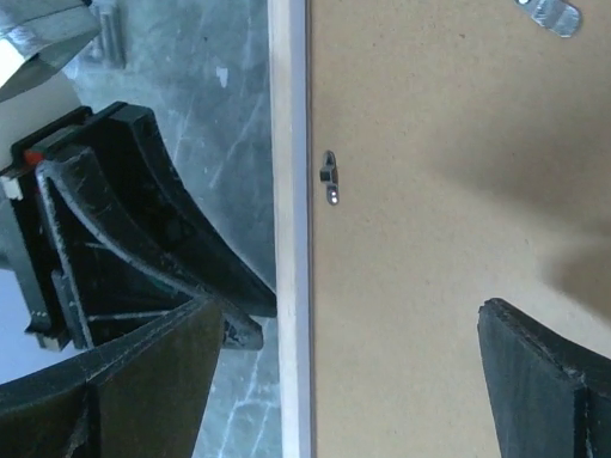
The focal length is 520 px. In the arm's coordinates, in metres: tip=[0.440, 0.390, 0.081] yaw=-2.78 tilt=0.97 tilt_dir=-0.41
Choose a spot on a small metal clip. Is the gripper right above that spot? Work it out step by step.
Small metal clip: pixel (556, 16)
Going straight down, the gripper lands at: (463, 268)
Gap right in the picture ≈ 0.028 m
Gap up in the picture ≈ 0.080 m
Picture right, in the arm's axes = (cos(yaw), sin(yaw)) = (cos(-2.78), sin(-2.78)) = (-0.935, -0.354)
Picture up, in the arm's axes = (-sin(yaw), cos(yaw)) = (0.354, -0.935)
Move = gap right · picture right + gap up · picture up = 0.028 · (-0.935, -0.354) + 0.080 · (0.354, -0.935) = (0.002, -0.085) m
Target = tip + move = (0.440, 0.390) + (0.002, -0.085) = (0.442, 0.305) m
Length of the move = √(0.002² + (-0.085)²) = 0.085 m
Lined up (within 0.02 m)? 0.085 ≥ 0.02, so no
